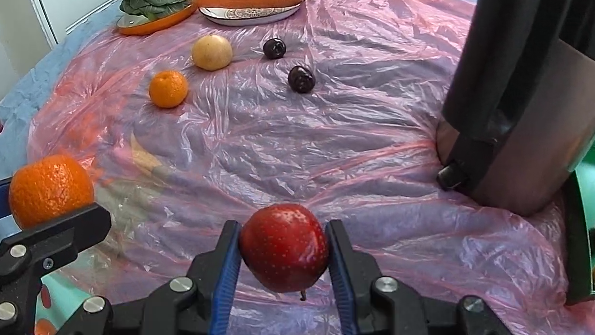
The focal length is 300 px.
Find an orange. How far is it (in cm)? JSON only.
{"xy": [51, 188], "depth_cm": 9.5}
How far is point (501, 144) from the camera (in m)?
0.17
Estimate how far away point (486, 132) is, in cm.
14.1
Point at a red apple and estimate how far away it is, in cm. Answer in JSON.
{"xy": [282, 244], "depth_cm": 9.7}
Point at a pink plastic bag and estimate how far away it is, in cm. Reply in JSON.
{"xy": [349, 150], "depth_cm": 25.2}
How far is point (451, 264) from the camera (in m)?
0.17
